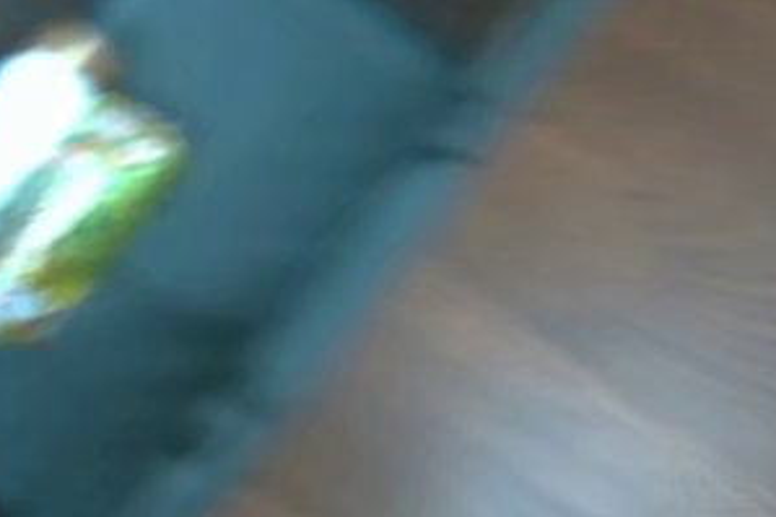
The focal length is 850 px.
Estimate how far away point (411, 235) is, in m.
0.242
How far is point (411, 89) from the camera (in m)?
0.514
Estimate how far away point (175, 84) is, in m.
0.506
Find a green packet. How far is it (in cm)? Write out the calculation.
Pixel: (89, 198)
Edge pixels: (21, 195), (112, 261)
Apparent size = √((112 − 21)² + (261 − 195)²) = 112 px
Real size ≈ 5.9 cm
Distance from the camera = focal length × real size ÷ apparent size = 850 × 5.9 ÷ 112 = 44.8 cm
